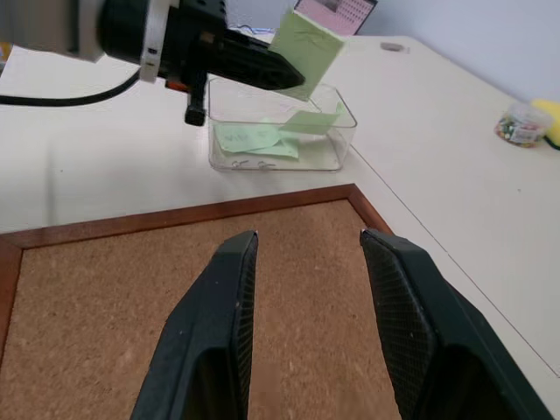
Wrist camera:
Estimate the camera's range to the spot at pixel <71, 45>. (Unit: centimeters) Maybe 20.0cm.
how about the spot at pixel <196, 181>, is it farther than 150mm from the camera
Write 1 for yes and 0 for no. 1
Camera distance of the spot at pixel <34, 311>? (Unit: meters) Depth: 0.210m.
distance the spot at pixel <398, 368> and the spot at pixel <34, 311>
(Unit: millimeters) ~224mm
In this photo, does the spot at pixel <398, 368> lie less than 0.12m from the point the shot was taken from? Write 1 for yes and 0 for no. 1
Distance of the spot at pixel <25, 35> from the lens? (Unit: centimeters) 18.8cm or so.
